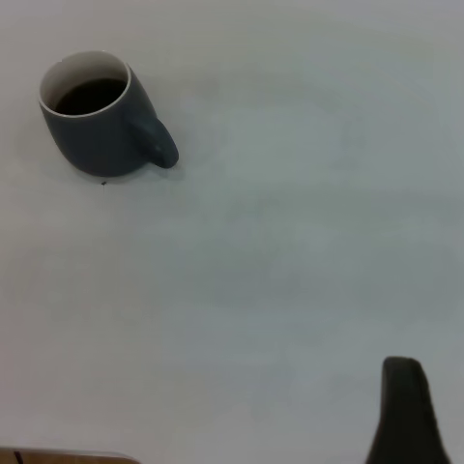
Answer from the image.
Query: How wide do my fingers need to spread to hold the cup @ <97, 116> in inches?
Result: Approximately 3.7 inches.
